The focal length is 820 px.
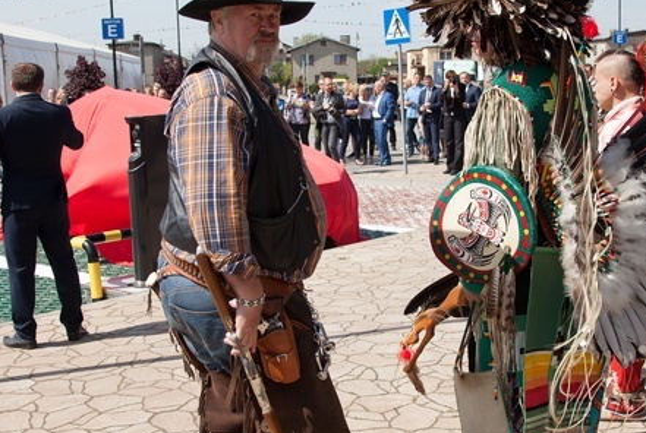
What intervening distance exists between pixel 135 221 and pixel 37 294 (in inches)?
50.5

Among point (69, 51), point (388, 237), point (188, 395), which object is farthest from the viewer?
point (69, 51)

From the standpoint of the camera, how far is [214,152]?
2371mm

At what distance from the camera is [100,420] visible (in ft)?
14.5

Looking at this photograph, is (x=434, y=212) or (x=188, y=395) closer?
(x=434, y=212)

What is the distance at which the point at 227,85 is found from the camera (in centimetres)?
247

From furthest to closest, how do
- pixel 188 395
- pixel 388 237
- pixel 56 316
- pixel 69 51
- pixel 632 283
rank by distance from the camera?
1. pixel 69 51
2. pixel 388 237
3. pixel 56 316
4. pixel 188 395
5. pixel 632 283

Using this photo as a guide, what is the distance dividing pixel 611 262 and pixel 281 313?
1.17 meters

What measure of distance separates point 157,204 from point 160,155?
1.37ft

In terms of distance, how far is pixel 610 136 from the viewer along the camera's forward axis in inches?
154

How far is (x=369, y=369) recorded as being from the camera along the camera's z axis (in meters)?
4.93

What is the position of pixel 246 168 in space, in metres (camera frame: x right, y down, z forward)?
(-0.22, -0.14, 2.42)

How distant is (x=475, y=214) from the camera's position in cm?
273

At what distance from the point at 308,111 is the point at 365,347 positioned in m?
13.5

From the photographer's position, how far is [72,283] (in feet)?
19.2

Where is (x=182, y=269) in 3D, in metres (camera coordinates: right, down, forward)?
(-0.43, 0.17, 2.59)

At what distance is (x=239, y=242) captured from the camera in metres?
2.37

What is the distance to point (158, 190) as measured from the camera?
7.21 metres

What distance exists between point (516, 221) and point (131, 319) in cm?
436

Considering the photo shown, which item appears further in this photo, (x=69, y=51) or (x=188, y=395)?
(x=69, y=51)

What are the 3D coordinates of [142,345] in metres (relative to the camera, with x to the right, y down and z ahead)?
(-1.22, 0.89, 5.71)

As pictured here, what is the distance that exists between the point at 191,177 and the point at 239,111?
0.24 metres
